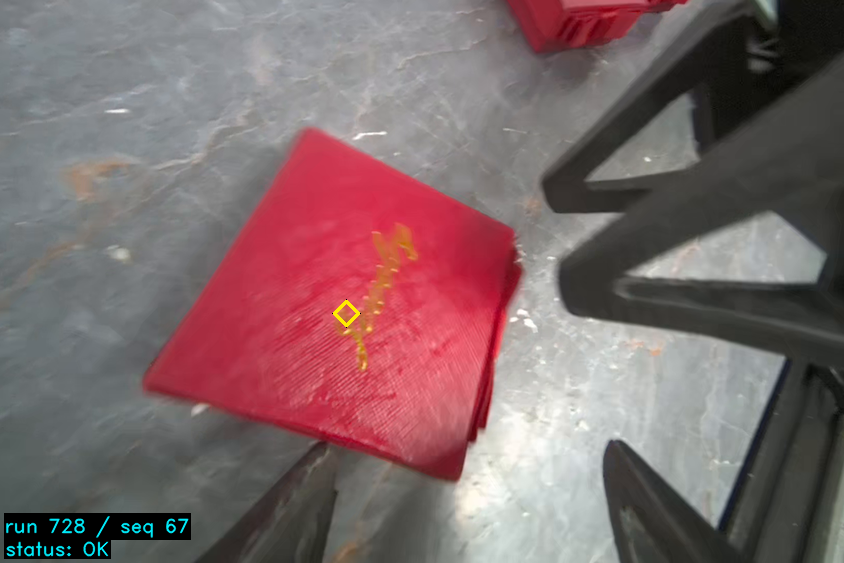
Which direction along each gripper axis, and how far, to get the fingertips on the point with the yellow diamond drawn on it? Left by 3.6 centimetres; up by 2.8 centimetres; forward by 2.2 centimetres
